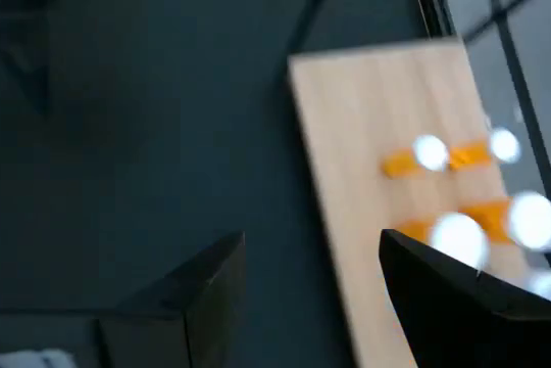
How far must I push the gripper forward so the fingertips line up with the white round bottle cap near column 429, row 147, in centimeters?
15.4 centimeters
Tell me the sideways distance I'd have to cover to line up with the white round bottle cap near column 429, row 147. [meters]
0.104 meters right
